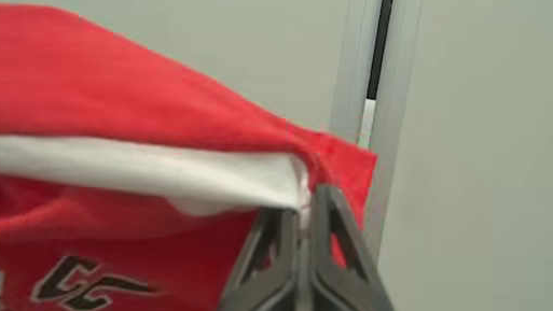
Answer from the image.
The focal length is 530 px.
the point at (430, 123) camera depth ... 52.5 cm
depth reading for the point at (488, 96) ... 50.9 cm
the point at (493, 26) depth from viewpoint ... 50.8 cm
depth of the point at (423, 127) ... 52.6 cm
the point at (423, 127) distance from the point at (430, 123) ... 0.8 cm
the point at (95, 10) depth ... 58.9 cm
